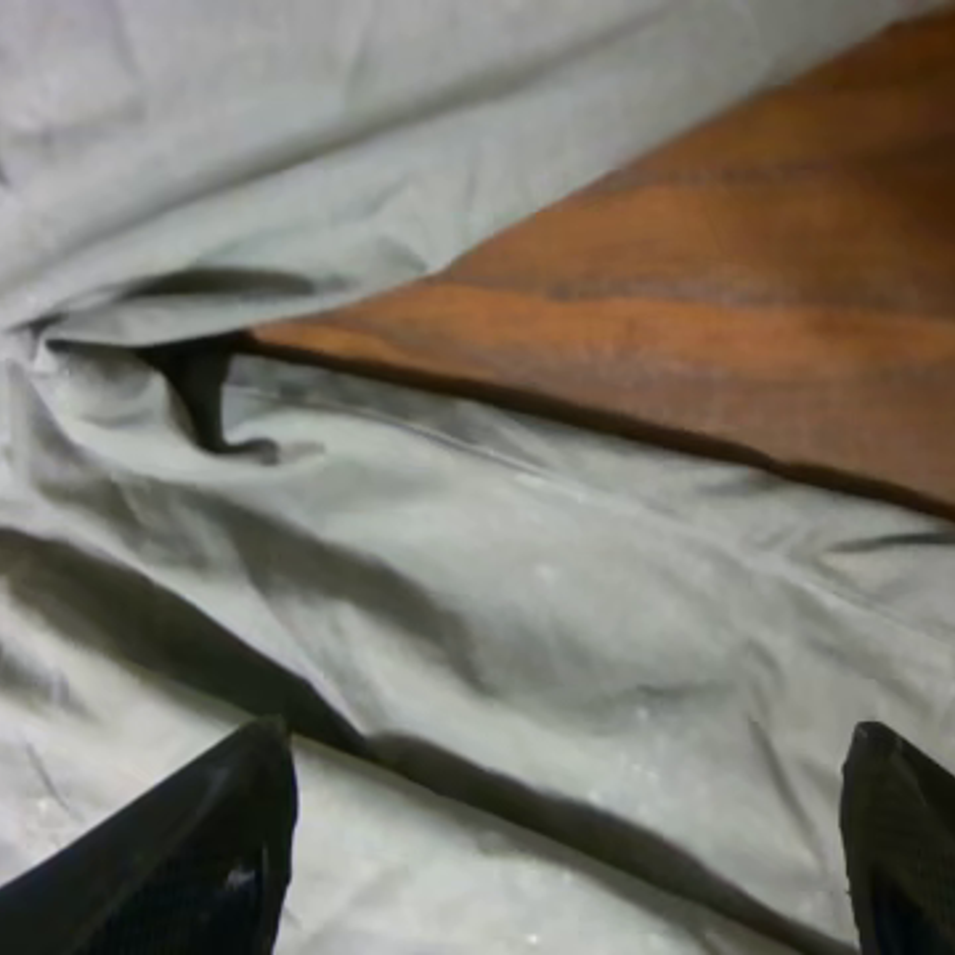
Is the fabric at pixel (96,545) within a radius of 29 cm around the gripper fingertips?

Yes

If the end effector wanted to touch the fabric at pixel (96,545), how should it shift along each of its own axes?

Left by 15.0 cm, down by 6.1 cm, forward by 16.2 cm

